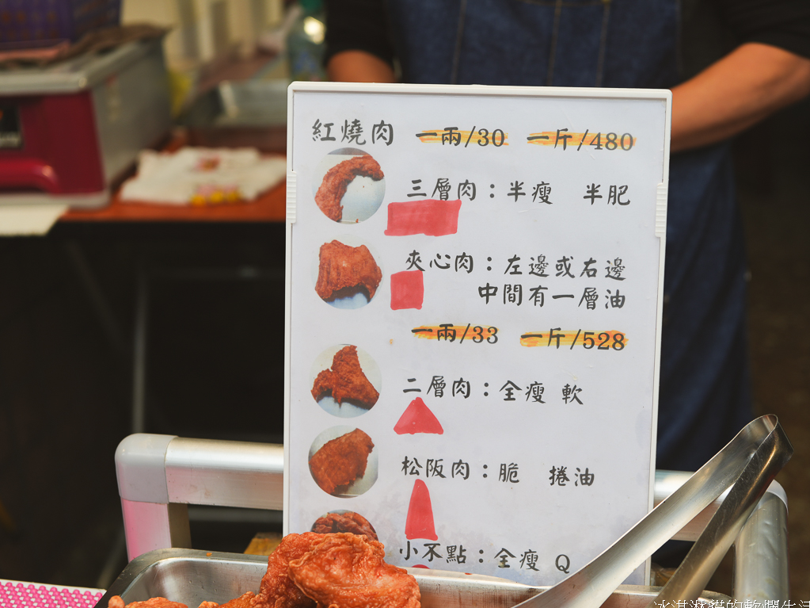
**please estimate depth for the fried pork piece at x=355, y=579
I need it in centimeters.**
88.5 cm.

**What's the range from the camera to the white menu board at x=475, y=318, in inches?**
36.8 in.

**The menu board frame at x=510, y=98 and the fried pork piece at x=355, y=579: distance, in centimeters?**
38.2 cm.

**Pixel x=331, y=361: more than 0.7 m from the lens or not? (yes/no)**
Yes.

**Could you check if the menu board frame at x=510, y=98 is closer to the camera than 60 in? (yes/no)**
Yes.

